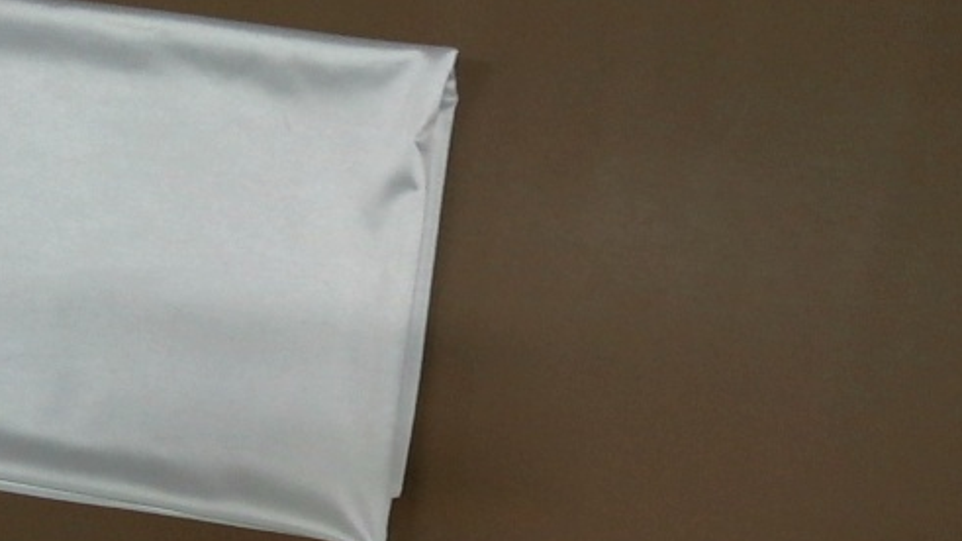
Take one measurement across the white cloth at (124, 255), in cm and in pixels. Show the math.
Actual size: about 34.6 cm
Opposite edges: (93, 503), (156, 15)
Apparent size = sqrt((156 - 93)^2 + (503 - 15)^2) = 492 px
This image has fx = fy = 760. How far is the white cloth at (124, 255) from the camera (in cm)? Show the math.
Depth = focal length * actual size / apparent size = 760 * 34.6 / 492 = 53.4 cm
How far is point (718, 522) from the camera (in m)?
0.54
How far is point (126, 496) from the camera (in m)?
0.55
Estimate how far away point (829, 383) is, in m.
0.52
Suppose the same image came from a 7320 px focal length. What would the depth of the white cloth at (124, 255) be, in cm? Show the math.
Depth = focal length * actual size / apparent size = 7320 * 34.6 / 492 = 514.8 cm
